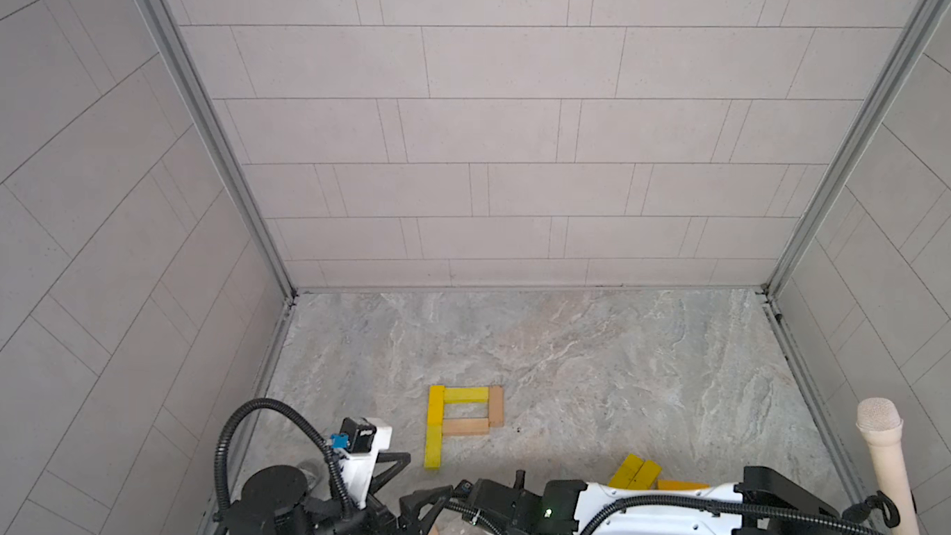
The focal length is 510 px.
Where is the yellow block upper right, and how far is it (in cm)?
(451, 394), 104.1 cm
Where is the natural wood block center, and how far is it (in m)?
(497, 391), 1.030 m
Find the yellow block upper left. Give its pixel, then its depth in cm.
(435, 392), 102.5 cm
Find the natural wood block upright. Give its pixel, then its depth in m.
(457, 425), 0.986 m
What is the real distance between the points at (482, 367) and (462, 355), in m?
0.053
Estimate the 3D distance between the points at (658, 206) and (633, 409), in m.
0.436
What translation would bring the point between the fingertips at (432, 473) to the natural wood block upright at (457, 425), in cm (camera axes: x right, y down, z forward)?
-0.6, 0.5, 35.2
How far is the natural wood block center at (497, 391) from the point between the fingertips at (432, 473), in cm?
40.5
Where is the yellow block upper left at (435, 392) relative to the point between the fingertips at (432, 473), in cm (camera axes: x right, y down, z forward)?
-5.4, -5.3, 39.0
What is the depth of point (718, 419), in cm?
100.8
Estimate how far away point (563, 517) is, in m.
0.589
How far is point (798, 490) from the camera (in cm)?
47.9
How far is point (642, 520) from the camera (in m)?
0.518
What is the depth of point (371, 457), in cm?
54.8
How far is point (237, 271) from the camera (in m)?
1.039
